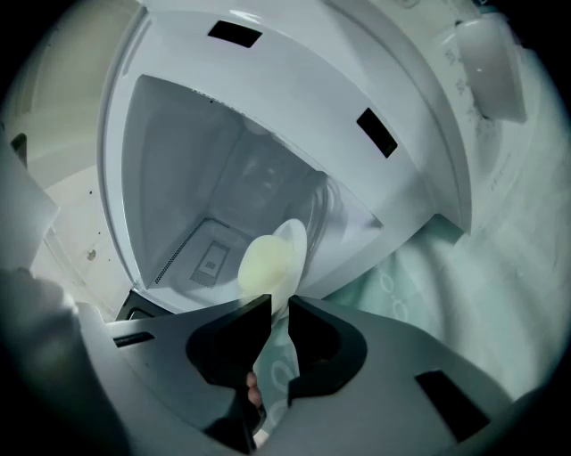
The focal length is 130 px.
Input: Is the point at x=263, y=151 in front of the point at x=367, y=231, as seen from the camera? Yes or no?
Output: no
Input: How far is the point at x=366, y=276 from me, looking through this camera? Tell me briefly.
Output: Close to 0.113 meters.
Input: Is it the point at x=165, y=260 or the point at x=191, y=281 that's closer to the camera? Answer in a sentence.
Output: The point at x=165, y=260 is closer to the camera.
